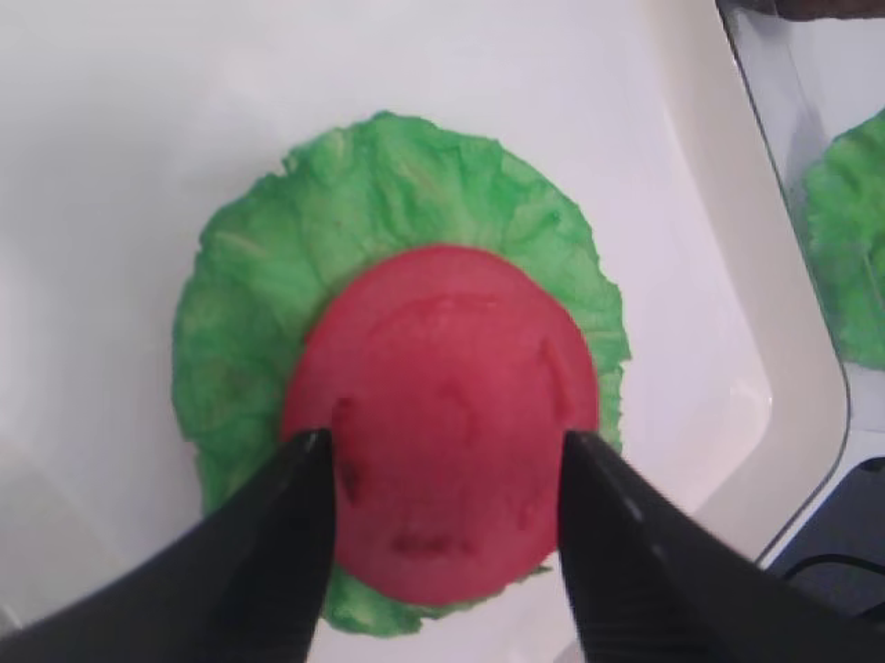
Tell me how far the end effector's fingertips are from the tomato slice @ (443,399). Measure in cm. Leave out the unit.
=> 1.4
